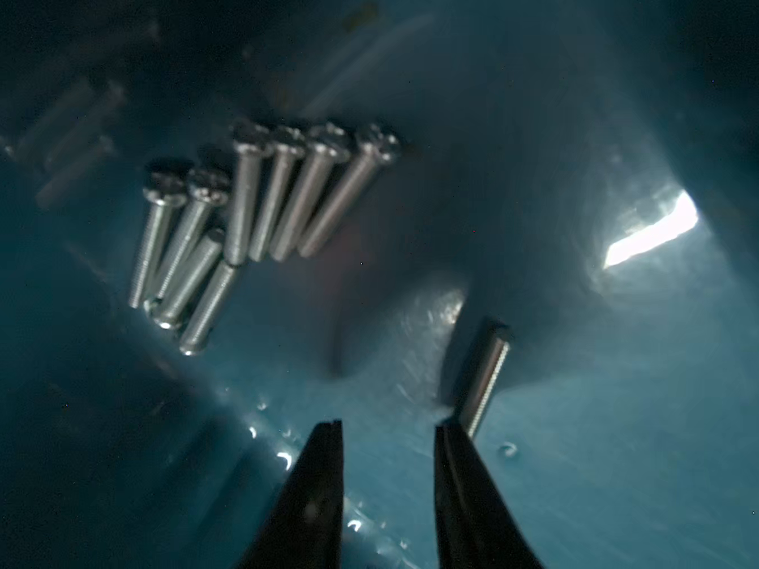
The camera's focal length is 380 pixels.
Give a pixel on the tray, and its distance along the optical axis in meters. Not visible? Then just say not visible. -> 635,448, 0.101 m
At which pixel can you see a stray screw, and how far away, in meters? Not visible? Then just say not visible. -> 486,377, 0.101 m
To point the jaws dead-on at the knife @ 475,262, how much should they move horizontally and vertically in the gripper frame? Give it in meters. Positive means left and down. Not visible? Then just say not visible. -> not visible
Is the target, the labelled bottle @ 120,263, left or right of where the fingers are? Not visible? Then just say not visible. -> not visible
